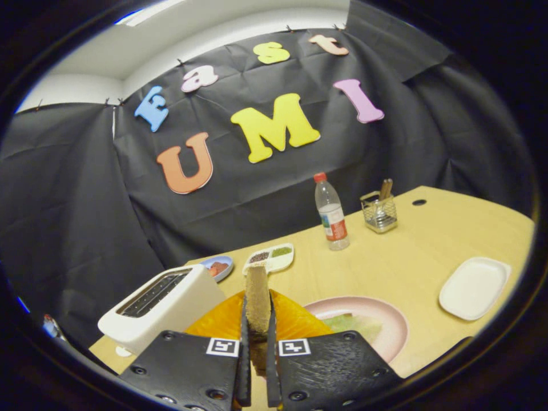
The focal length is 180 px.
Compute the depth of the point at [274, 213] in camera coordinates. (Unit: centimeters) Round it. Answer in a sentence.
From the lens, the point at [274, 213] is about 84 cm away.
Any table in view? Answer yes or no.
yes
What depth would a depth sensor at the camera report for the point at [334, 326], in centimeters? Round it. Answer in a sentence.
The camera sees the point at [334, 326] at a depth of 20 cm.
